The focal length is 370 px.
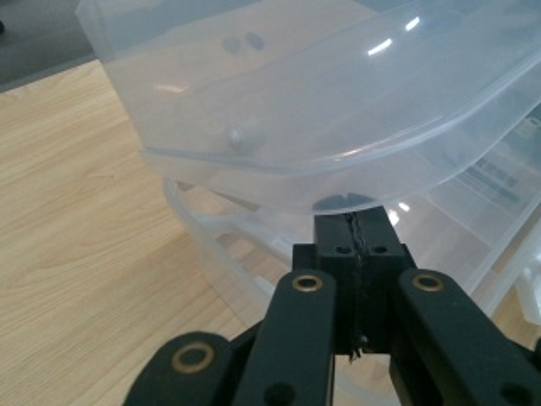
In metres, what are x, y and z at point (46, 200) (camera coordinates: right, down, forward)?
(-0.194, -0.002, 0.338)

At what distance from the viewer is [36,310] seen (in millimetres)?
281

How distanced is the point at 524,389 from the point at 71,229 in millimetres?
339

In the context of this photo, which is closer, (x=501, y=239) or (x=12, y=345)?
(x=12, y=345)

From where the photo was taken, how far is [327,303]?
0.067m

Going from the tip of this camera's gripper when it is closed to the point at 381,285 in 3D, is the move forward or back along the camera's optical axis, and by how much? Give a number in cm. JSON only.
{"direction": "back", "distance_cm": 3.2}

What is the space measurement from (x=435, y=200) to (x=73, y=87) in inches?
16.20

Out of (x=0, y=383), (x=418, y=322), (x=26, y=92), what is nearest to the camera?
(x=418, y=322)

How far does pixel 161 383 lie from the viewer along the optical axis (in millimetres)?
54

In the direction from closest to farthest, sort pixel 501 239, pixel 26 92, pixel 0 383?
pixel 0 383
pixel 501 239
pixel 26 92

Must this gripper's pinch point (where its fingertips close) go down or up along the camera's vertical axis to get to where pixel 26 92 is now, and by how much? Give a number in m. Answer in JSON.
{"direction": "up", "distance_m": 0.129}

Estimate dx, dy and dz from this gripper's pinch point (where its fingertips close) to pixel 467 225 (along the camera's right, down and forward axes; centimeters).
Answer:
(16.1, 1.4, 21.0)

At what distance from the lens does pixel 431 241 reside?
0.316 metres

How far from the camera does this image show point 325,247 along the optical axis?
85mm

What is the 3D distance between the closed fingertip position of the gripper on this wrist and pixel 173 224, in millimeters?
237

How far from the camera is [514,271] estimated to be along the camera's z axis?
194 millimetres

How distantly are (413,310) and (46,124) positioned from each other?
0.429 m

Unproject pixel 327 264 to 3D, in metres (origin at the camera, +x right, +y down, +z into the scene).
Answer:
(0.013, 0.014, 0.082)

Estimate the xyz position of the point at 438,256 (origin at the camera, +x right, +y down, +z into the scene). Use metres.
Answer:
(0.147, 0.047, 0.307)

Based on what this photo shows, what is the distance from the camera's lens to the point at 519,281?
0.663ft

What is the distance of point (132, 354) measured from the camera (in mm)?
261

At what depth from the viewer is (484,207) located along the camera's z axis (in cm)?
33.0

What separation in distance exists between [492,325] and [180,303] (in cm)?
25.5

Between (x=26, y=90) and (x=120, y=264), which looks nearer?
(x=120, y=264)

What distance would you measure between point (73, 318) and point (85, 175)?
13.8 centimetres

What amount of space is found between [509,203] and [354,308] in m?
0.323

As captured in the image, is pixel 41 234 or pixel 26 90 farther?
pixel 26 90
